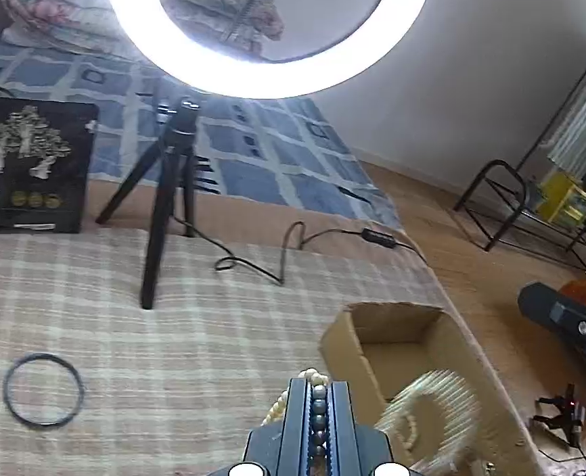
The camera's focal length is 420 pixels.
I'm wondering how far the spot at pixel 141,137 is from the spot at pixel 530,38. Use cm. No need to be exact.
about 195 cm
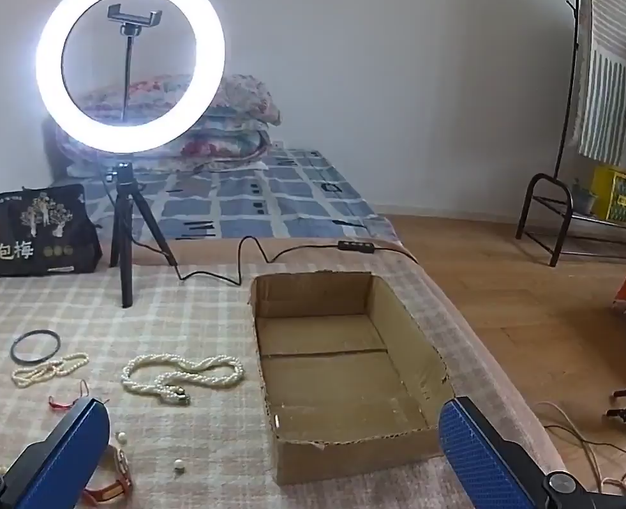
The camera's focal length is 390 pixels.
I'm wondering how far the spot at pixel 488,124 is from the spot at pixel 535,38. Use cm. No need to be exact.
about 61 cm
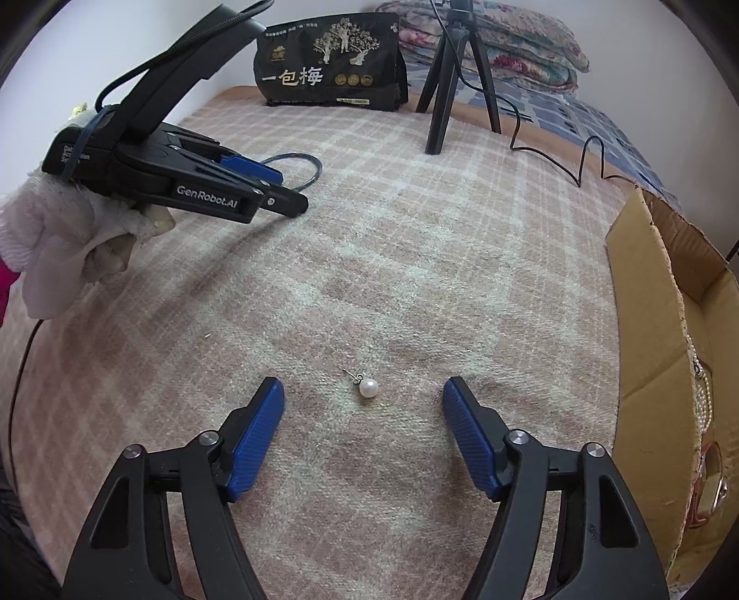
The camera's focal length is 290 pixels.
I'm wondering how far the spot at pixel 396,503 is from the spot at pixel 505,354. Use cm. No need to be exact.
about 9 cm
